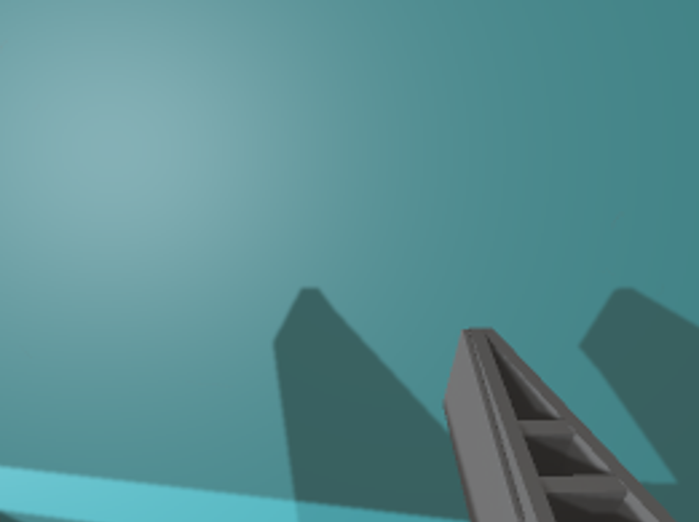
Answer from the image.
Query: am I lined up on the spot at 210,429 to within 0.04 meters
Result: Nope
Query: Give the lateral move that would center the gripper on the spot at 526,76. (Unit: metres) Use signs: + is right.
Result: 0.074
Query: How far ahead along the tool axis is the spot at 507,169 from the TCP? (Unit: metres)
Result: 0.072
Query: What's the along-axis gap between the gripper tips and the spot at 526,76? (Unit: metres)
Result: 0.085
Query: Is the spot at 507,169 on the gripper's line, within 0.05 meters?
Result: Nope
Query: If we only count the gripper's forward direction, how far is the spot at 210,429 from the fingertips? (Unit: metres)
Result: 0.041
